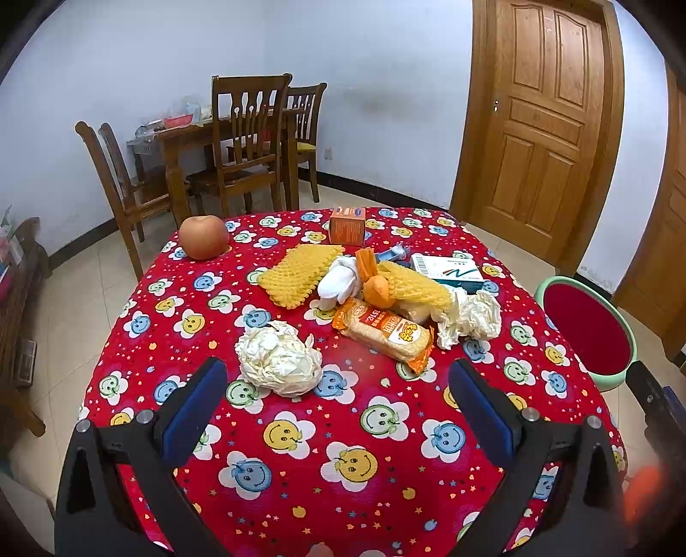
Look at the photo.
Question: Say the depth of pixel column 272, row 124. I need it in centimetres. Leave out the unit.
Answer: 110.3

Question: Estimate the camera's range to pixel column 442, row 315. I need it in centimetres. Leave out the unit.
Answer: 23.7

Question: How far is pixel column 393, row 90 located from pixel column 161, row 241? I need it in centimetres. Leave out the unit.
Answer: 190.6

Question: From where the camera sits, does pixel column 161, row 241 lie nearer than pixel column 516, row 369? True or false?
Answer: false

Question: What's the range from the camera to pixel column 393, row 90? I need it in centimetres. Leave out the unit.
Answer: 143.2

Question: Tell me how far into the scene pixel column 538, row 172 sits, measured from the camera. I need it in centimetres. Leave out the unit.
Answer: 124.3

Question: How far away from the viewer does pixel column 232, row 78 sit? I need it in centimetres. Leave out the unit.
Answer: 74.0

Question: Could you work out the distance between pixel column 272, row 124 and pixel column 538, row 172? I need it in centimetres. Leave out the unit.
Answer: 163.5

